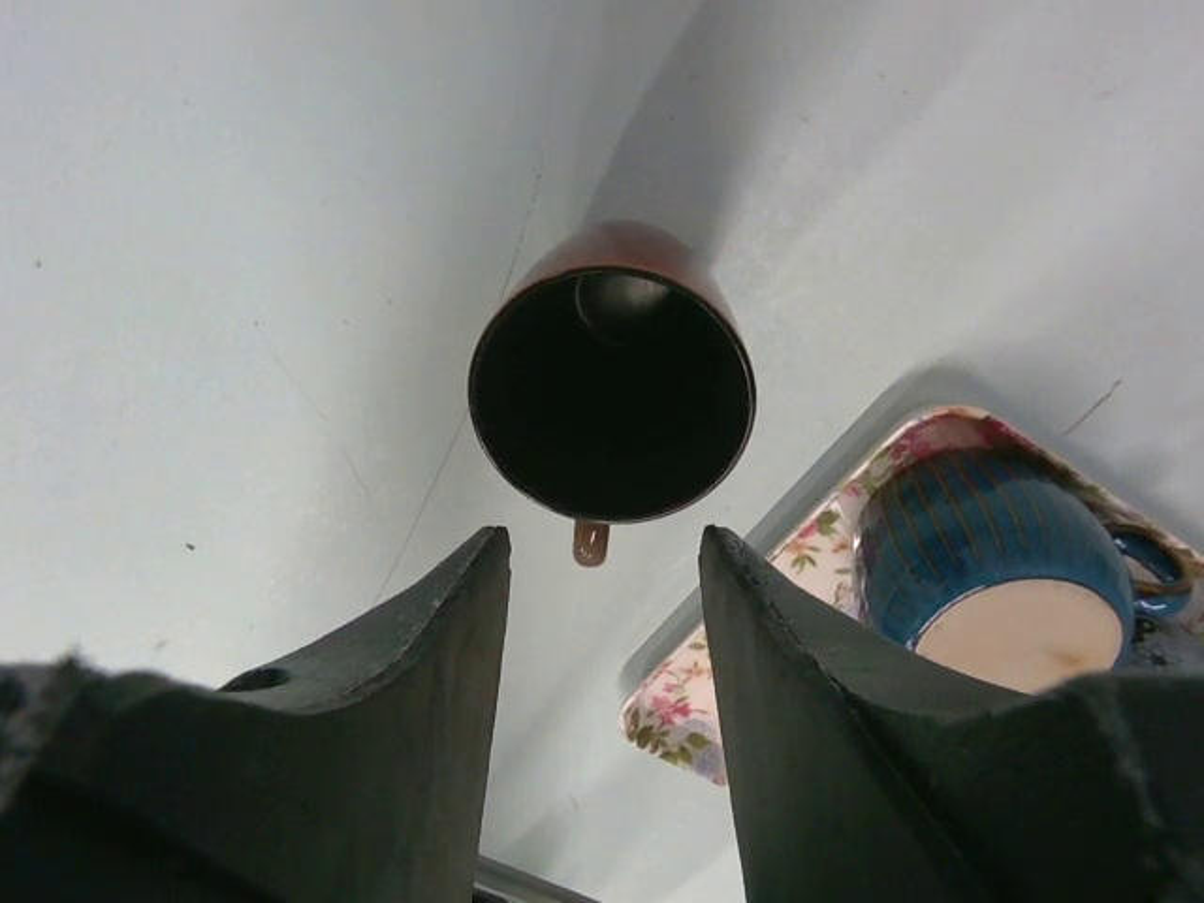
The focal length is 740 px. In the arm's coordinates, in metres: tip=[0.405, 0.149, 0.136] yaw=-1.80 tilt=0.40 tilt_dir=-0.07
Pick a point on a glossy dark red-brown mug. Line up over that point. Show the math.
Glossy dark red-brown mug: pixel (612, 390)
Spot straight below the gripper: (630, 347)
Error right in the image ≈ -0.004 m
Error up in the image ≈ -0.007 m
Image right, in the arm's axes = (cos(yaw), sin(yaw)) = (cos(-1.80), sin(-1.80)) = (-0.227, -0.974)
Image up, in the arm's axes = (-sin(yaw), cos(yaw)) = (0.974, -0.227)
Move = error right × image right + error up × image up = -0.004 × (-0.227, -0.974) + (-0.007) × (0.974, -0.227) = (-0.006, 0.005) m
New position = tip + move = (0.405, 0.149) + (-0.006, 0.005) = (0.399, 0.154) m
Distance to move = √((-0.006)² + 0.005²) = 0.008 m
Lined up before the move (within 0.02 m)? 0.008 < 0.02, so yes
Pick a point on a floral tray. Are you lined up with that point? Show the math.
Floral tray: pixel (670, 715)
Spot straight below the gripper: (630, 347)
Error right in the image ≈ 0.020 m
Error up in the image ≈ -0.187 m
Image right, in the arm's axes = (cos(yaw), sin(yaw)) = (cos(-1.80), sin(-1.80)) = (-0.227, -0.974)
Image up, in the arm's axes = (-sin(yaw), cos(yaw)) = (0.974, -0.227)
Move = error right × image right + error up × image up = 0.020 × (-0.227, -0.974) + (-0.187) × (0.974, -0.227) = (-0.187, 0.023) m
New position = tip + move = (0.405, 0.149) + (-0.187, 0.023) = (0.218, 0.172) m
Distance to move = √((-0.187)² + 0.023²) = 0.188 m
Lined up (within 0.02 m)? 0.188 ≥ 0.02, so no
